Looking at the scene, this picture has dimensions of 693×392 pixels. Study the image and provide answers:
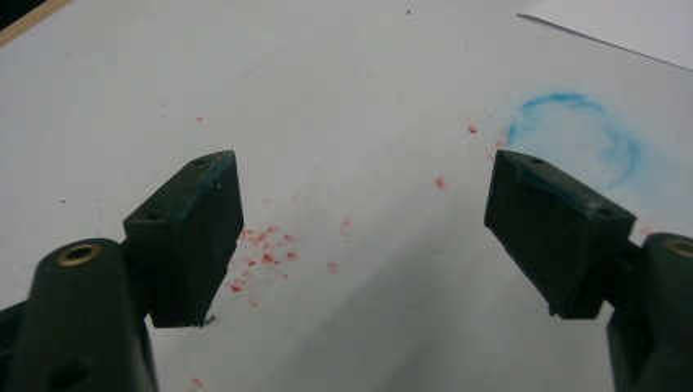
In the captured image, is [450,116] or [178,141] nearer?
[450,116]

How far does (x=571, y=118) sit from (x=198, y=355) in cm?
17.5

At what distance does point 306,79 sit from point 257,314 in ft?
0.403

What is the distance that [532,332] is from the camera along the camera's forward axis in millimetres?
112

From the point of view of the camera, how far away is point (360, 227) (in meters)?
0.143

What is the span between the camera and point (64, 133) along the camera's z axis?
8.66 inches

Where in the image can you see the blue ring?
(572, 139)

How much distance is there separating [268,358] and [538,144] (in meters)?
0.133

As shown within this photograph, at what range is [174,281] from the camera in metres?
0.076

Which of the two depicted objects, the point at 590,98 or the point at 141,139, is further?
the point at 141,139

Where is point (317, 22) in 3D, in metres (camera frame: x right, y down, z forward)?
(-0.016, -0.105, 0.213)

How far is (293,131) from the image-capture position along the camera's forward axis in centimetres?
17.6

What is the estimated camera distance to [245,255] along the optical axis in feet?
0.489

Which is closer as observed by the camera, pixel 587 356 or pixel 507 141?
pixel 587 356

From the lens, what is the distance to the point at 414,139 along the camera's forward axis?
157mm

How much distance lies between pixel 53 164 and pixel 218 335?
16.1cm

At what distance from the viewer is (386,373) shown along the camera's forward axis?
11.6 cm

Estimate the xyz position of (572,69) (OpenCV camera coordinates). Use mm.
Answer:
(101, -56, 155)
